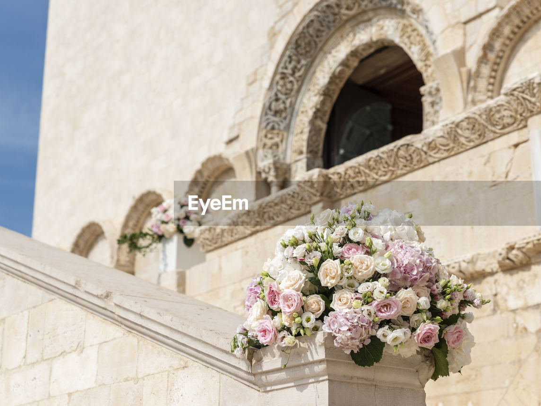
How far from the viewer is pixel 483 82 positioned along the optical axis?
6.27 metres

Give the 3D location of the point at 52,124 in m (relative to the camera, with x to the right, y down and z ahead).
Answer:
(-3.92, -1.41, 13.25)

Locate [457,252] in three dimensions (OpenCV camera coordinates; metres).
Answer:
(1.47, 0.39, 5.79)

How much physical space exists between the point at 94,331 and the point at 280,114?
5.10m

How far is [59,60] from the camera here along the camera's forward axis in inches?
536

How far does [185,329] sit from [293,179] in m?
5.09

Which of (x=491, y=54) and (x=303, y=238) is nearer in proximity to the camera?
(x=303, y=238)

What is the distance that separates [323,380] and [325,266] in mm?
414

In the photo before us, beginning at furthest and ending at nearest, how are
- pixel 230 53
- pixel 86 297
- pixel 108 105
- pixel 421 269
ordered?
1. pixel 108 105
2. pixel 230 53
3. pixel 86 297
4. pixel 421 269

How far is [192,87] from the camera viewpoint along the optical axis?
33.2ft

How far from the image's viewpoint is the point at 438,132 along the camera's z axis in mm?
6147

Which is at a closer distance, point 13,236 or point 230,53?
point 13,236

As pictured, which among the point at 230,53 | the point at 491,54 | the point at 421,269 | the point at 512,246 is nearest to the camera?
the point at 421,269

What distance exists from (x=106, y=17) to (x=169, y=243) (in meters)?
5.19

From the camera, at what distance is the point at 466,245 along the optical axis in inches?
226

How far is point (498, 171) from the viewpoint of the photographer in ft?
18.6

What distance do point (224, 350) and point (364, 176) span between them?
4164 mm

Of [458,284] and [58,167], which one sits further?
[58,167]

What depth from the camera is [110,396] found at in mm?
3662

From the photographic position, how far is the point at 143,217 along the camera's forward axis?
10.6 metres

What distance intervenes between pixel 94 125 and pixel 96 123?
61mm

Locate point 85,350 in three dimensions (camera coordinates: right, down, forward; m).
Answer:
(-0.98, 0.78, 3.90)

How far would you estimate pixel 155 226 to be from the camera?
342 inches
